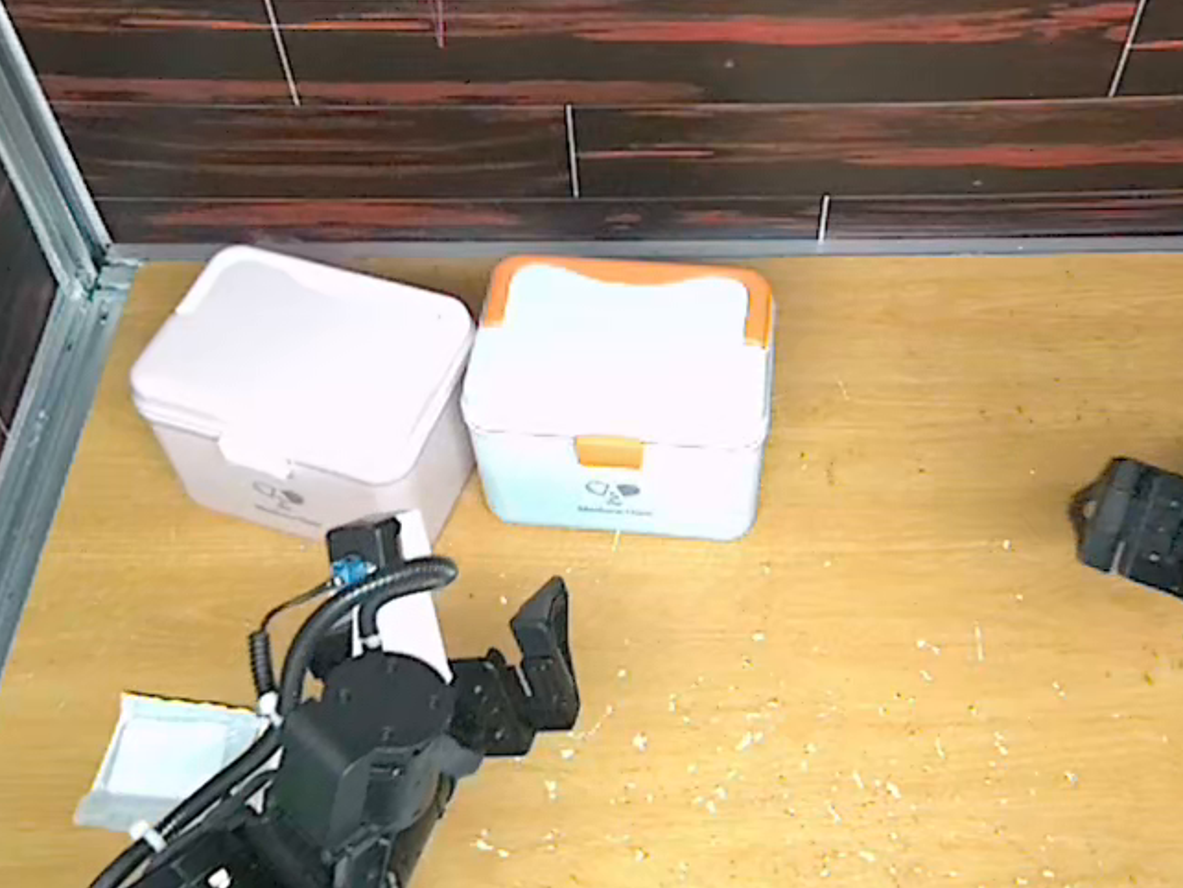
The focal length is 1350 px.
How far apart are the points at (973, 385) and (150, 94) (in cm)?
73.2
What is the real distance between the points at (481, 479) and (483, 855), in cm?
26.4
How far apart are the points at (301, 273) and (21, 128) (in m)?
0.316
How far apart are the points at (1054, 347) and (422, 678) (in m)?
0.730
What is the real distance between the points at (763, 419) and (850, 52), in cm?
34.6
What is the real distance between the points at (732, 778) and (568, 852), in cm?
12.0
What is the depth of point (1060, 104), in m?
1.118
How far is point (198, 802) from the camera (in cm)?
61.4
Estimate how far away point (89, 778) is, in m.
0.913
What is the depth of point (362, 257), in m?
1.231
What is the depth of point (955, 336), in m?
1.168
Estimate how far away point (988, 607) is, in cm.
100.7
